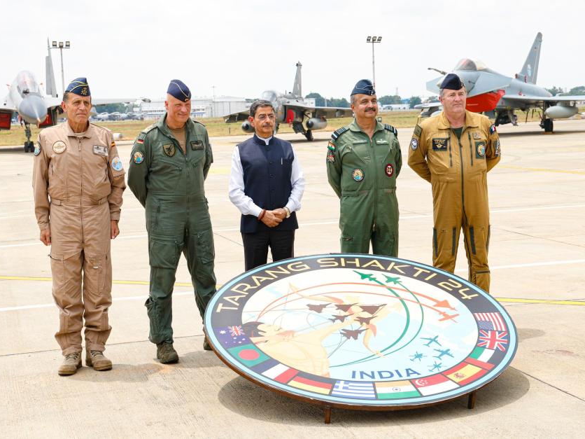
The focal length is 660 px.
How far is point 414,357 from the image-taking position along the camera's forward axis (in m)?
4.18

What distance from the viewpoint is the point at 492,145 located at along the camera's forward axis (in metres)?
5.80

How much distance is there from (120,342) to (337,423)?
2533mm

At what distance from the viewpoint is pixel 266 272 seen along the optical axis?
5.04 m

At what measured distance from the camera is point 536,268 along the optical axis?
808 centimetres

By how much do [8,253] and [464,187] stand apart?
7.28m

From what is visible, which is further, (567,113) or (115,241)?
(567,113)

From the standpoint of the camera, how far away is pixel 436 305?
4.74 meters

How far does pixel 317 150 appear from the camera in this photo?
32.2 metres

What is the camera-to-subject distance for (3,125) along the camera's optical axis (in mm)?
39612

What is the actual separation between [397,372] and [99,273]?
2469 mm

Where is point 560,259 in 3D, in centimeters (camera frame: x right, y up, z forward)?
(343, -51, 853)

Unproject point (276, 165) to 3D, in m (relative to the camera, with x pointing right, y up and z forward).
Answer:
(-0.13, 0.45, 5.55)

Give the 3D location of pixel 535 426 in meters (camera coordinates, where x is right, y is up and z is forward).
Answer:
(1.40, -1.20, 3.85)

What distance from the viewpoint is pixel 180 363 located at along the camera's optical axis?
17.2ft

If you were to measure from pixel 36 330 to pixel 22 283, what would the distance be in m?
2.11

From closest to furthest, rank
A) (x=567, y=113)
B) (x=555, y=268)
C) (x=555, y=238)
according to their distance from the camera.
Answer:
(x=555, y=268), (x=555, y=238), (x=567, y=113)

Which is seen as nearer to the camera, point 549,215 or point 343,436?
point 343,436

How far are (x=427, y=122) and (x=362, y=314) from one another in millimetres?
1998

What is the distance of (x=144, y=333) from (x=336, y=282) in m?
2.05

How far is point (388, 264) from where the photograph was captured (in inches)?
204

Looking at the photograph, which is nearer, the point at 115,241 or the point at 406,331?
the point at 406,331

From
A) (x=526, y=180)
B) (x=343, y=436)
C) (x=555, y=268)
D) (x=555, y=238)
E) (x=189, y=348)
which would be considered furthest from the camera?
(x=526, y=180)
